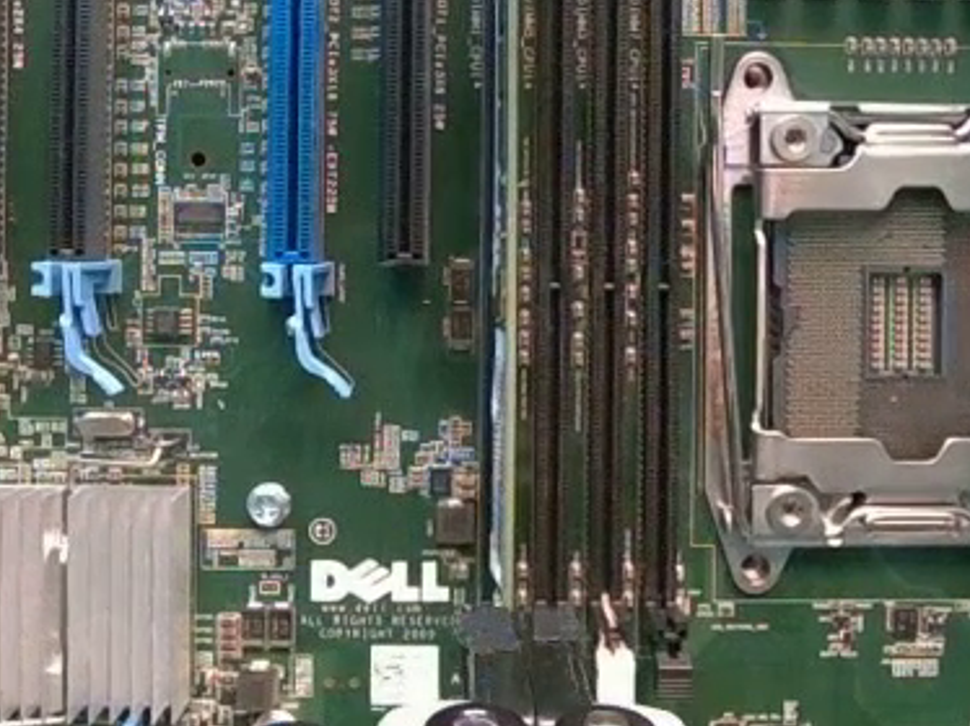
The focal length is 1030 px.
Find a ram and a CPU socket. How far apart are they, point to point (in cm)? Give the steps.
Ram: at (496, 260), depth ≈ 19.5 cm
CPU socket: at (906, 315), depth ≈ 19.7 cm
Offset across the image ≈ 8.0 cm
Depth offset = 19.7 - 19.5 = 0.2 cm
Distance = sqrt(offset across the image^2 + depth offset^2) = sqrt(8.0^2 + 0.2^2) = 8.0 cm
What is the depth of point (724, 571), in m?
0.198
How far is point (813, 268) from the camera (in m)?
0.196
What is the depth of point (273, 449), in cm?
19.7
